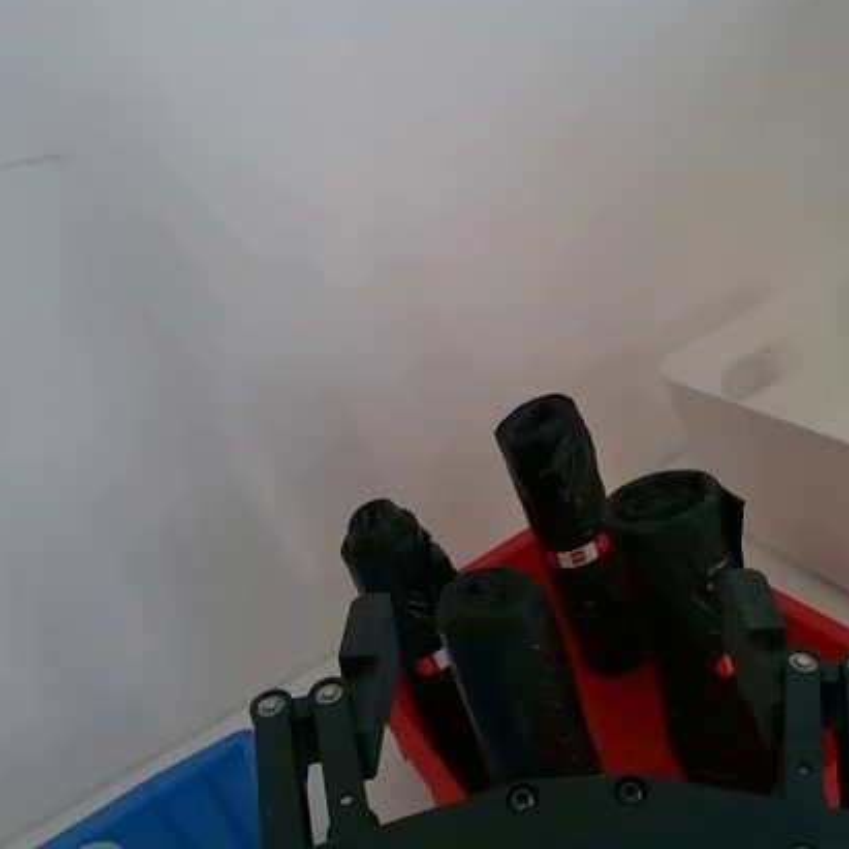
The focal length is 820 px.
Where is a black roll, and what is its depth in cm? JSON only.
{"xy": [544, 436], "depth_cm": 39.4}
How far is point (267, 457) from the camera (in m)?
0.499
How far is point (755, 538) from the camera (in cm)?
51.9
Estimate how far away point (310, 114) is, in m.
0.479
